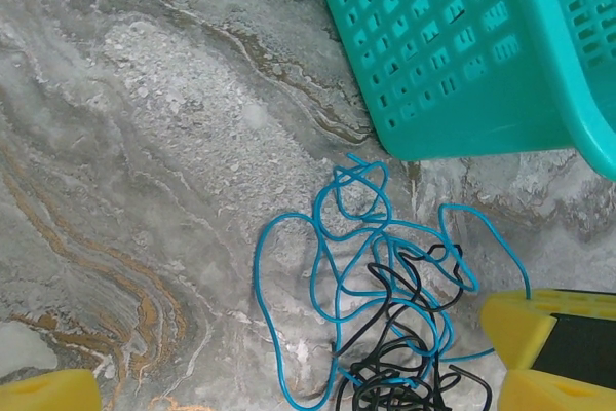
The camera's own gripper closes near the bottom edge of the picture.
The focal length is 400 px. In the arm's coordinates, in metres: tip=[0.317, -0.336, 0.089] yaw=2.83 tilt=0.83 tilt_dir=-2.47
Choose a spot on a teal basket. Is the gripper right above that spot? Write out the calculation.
Teal basket: at (464, 75)
Going straight down, the gripper lands at: (202, 368)
Error right in the picture ~ 0.068 m
Error up in the picture ~ 0.104 m
Picture right, in the arm's axes = (cos(yaw), sin(yaw)) = (cos(2.83), sin(2.83)) = (-0.952, 0.307)
Picture up, in the arm's axes = (-sin(yaw), cos(yaw)) = (-0.307, -0.952)
Move = error right * picture right + error up * picture up = 0.068 * (-0.952, 0.307) + 0.104 * (-0.307, -0.952) = (-0.097, -0.078) m
New position = tip + move = (0.317, -0.336) + (-0.097, -0.078) = (0.220, -0.414) m
Length of the move = sqrt((-0.097)**2 + (-0.078)**2) = 0.124 m
Lined up (within 0.02 m)? 0.124 >= 0.02, so no
